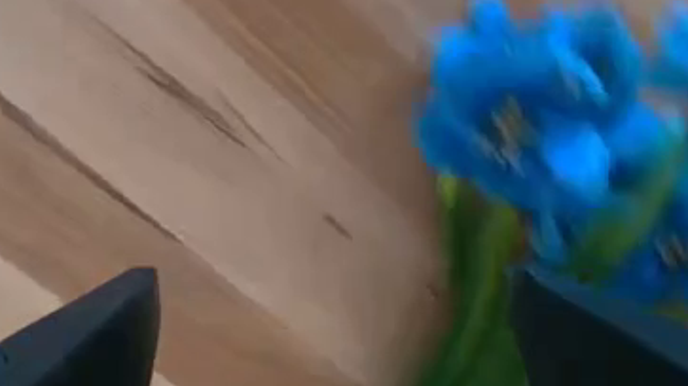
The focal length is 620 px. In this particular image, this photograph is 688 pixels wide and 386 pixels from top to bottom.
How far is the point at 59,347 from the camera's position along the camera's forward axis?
7.0cm

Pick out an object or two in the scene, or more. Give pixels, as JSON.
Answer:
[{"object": "blue flower", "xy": [560, 112]}]

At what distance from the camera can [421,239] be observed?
0.201 m

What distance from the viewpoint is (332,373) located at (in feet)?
0.717

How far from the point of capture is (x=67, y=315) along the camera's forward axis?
8.0 centimetres

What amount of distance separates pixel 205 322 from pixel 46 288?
0.054m

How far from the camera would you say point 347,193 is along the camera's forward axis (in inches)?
7.59

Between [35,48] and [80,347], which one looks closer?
[80,347]

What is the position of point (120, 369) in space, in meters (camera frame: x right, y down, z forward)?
(-0.031, 0.025, 0.084)

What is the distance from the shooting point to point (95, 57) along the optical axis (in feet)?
0.559

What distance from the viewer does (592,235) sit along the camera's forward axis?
0.539ft

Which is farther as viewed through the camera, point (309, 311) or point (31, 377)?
point (309, 311)

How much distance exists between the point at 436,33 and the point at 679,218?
0.255 feet

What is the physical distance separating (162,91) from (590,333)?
13.4 cm

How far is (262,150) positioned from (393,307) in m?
0.070

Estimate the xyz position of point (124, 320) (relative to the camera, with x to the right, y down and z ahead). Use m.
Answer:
(-0.031, 0.018, 0.085)

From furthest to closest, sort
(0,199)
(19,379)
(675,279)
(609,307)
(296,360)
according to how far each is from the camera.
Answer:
(296,360)
(0,199)
(675,279)
(609,307)
(19,379)

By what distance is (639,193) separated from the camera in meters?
0.155
